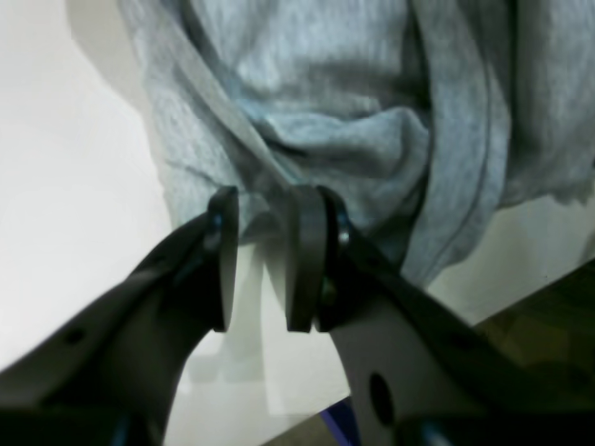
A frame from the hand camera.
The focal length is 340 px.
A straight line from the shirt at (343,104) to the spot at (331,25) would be 1.2 inches long.
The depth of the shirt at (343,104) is 5.7 inches.
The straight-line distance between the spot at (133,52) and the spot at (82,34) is 0.8 inches.
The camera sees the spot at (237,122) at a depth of 4.7 inches.
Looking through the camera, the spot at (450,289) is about 7.3 inches away.
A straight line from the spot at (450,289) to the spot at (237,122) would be 5.6 inches long.
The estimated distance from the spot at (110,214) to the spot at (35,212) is 1.1 inches.
